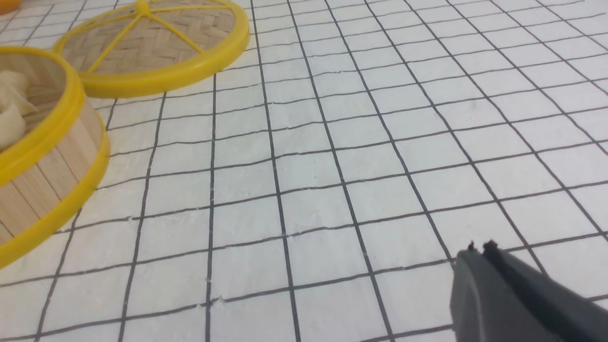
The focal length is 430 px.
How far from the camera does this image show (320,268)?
10.32 inches

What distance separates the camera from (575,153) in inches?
12.45

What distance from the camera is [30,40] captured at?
0.558 meters

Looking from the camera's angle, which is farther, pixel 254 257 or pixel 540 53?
pixel 540 53

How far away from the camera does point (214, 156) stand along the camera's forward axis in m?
0.350

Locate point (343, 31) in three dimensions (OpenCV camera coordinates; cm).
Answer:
(3.5, -17.2, 50.0)

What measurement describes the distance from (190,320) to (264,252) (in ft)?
0.193

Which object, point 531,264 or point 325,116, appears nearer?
point 531,264

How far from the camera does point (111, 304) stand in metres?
0.255

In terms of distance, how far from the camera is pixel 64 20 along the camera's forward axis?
1.969 feet

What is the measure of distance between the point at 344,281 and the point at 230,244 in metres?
0.079

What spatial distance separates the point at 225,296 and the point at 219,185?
96 millimetres

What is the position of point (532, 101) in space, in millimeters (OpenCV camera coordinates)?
(186, -66, 369)

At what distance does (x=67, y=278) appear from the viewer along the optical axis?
271mm

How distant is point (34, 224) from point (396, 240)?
23.9cm

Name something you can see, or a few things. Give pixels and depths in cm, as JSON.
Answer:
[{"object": "steamer", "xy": [48, 176], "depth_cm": 28.7}]

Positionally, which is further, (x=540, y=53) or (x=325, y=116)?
(x=540, y=53)

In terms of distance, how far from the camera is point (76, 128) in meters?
0.311
